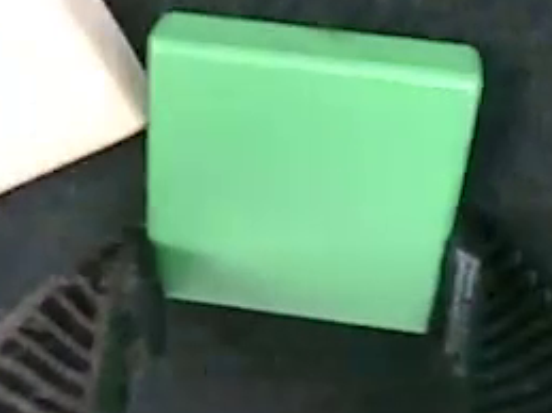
[request] Determine the physical width of the green square. Answer in inches. Answer in JSON.
[reply] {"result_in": 1.4}
[request] Quick one: depth of the green square? Answer in inches. Answer in JSON.
[reply] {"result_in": 4.3}
